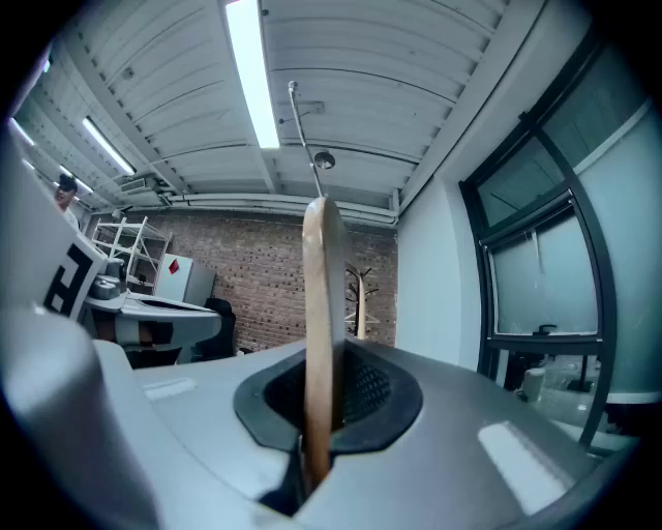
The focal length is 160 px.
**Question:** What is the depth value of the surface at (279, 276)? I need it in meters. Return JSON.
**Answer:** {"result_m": 2.016}

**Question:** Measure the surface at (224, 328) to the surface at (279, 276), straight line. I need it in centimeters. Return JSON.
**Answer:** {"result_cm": 91.4}

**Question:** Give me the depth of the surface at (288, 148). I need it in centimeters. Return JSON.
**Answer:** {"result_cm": 154.1}

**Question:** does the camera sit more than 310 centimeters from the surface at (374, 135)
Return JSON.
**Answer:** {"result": false}

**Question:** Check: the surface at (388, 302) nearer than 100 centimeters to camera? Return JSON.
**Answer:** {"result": false}

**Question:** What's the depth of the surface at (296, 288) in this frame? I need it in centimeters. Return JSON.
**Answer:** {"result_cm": 199.1}

